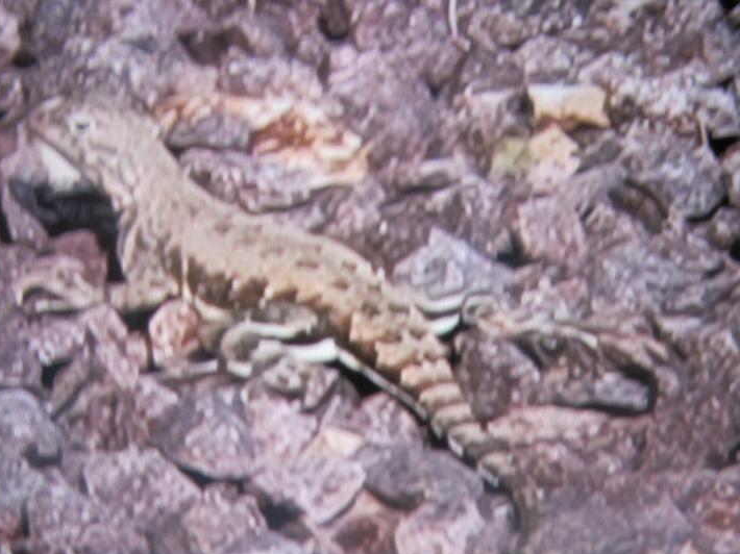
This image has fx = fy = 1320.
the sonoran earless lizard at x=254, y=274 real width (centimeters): 1.7
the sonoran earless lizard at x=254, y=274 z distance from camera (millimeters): 164
